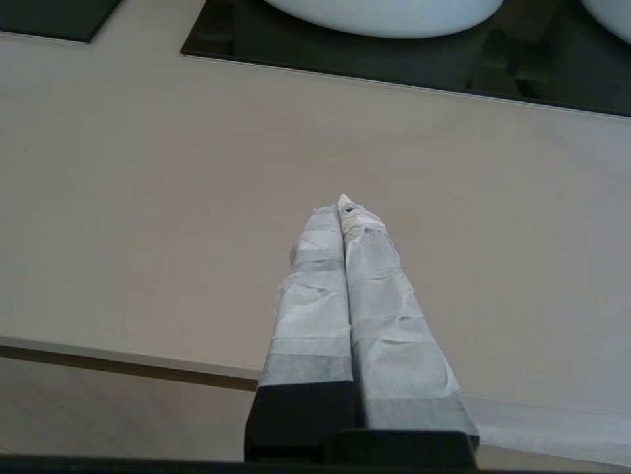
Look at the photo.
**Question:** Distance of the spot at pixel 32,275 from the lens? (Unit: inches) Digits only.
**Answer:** 7.9

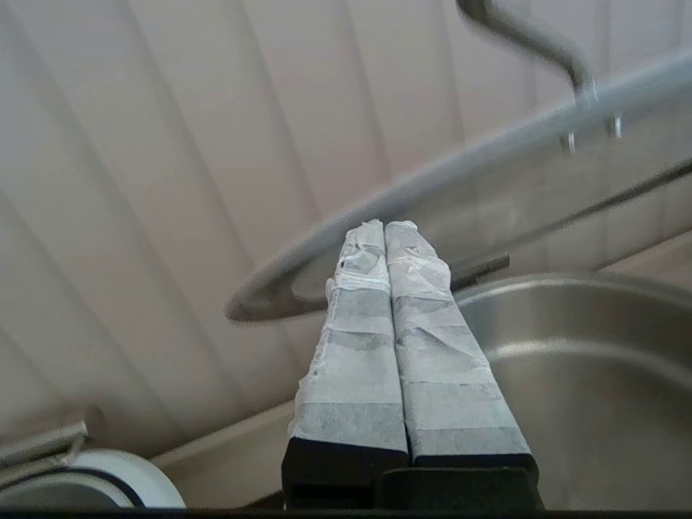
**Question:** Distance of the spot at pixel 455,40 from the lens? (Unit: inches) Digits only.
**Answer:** 15.5

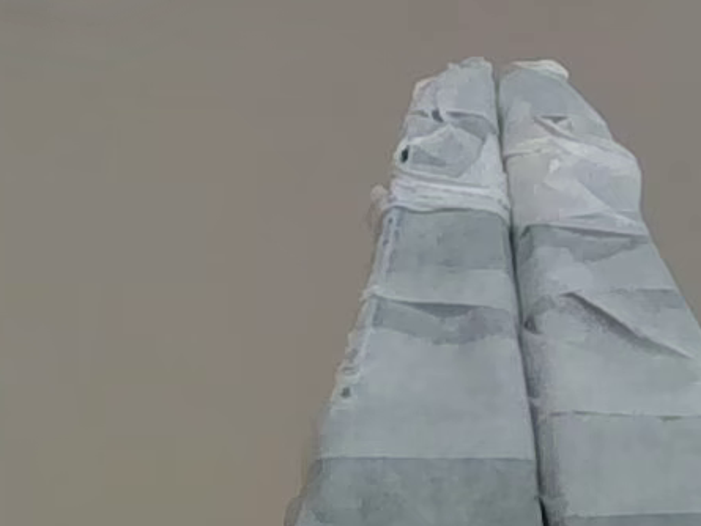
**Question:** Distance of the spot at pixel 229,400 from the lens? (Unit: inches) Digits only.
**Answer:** 10.1

